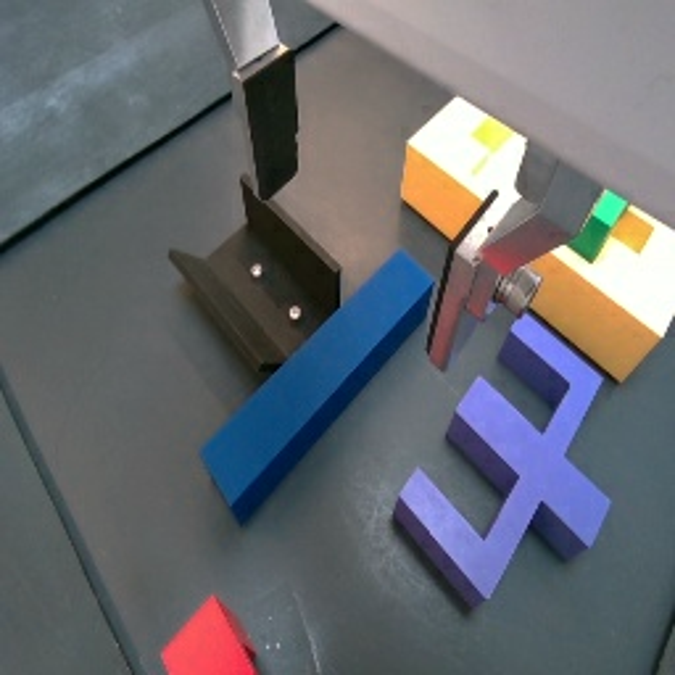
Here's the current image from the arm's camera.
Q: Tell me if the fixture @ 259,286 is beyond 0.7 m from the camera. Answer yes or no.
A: No.
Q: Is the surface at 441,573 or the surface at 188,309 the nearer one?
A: The surface at 441,573.
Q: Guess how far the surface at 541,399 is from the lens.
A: 0.324 m.
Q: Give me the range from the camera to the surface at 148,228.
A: 0.404 m.
